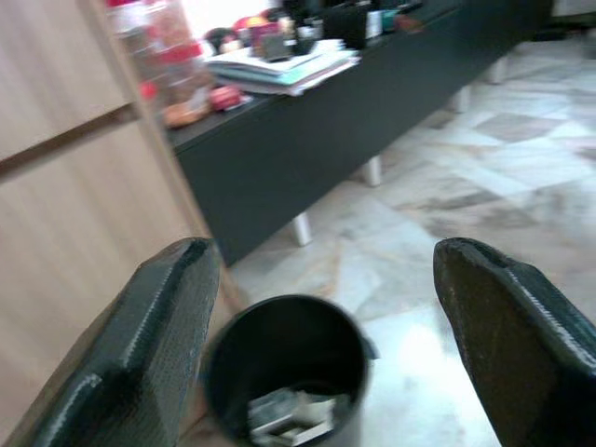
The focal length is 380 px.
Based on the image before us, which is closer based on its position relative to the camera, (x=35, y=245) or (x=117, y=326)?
(x=117, y=326)

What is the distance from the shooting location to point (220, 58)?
3.015ft

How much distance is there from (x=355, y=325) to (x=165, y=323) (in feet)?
2.11

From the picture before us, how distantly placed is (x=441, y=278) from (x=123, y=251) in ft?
1.68

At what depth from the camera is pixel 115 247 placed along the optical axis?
0.51 m

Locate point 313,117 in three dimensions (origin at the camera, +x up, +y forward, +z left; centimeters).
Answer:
(25.1, 91.8, -2.8)

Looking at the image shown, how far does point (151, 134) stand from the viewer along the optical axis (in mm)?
490

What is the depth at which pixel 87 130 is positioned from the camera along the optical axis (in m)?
0.44

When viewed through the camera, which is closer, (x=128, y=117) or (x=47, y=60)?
(x=47, y=60)

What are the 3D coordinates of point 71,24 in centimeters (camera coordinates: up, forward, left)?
(20.1, 38.5, 23.5)

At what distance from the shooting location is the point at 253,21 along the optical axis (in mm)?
1055

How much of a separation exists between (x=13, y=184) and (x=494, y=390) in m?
0.48

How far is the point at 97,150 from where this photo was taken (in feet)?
1.48

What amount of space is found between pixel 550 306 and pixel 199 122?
80.8 centimetres

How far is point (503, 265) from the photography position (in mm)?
77

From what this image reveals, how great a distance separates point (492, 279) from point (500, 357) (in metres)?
0.01

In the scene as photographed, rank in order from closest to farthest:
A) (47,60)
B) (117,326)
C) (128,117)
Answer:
(117,326) < (47,60) < (128,117)

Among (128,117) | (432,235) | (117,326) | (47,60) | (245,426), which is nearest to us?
(117,326)

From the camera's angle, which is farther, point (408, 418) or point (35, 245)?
point (408, 418)

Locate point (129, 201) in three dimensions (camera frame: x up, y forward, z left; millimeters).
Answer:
(26, 504, 229)

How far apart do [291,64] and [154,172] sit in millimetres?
449

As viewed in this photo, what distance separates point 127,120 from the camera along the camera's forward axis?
469 millimetres

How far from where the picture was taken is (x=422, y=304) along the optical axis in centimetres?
102.2
